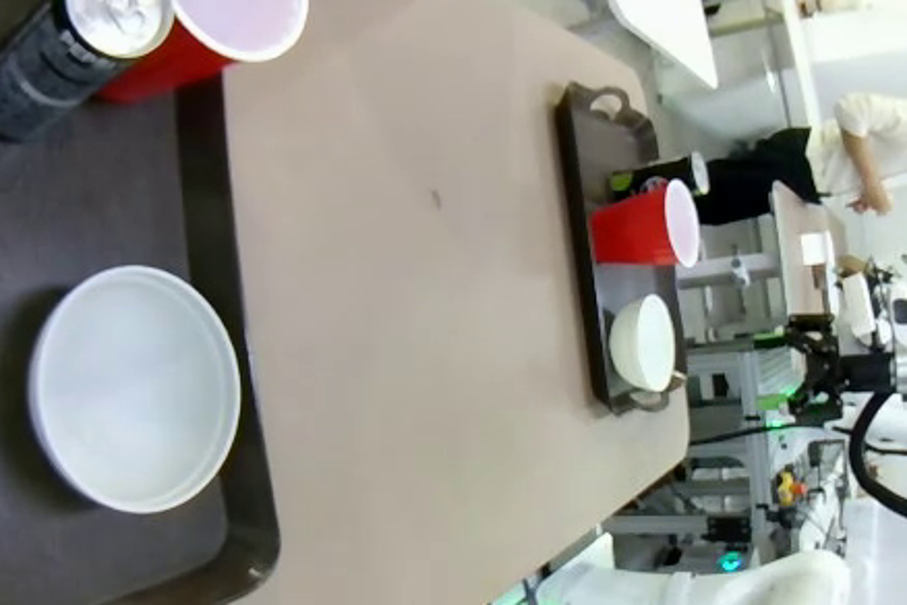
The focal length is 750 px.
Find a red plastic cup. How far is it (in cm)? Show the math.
Pixel: (649, 226)
Opposite edges: (644, 193), (644, 264)
Span in pixels = 264 − 193 = 71 px
Actual span ≈ 7.9 cm
Distance from the camera = focal length × actual span / span in pixels = 750 × 7.9 / 71 = 83.5 cm
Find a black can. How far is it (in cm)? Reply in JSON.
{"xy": [106, 13], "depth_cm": 23.4}
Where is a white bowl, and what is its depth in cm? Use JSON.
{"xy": [133, 392], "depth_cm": 36.1}
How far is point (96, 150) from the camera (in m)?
0.350
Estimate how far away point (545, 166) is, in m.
0.804
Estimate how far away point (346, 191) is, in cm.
53.5
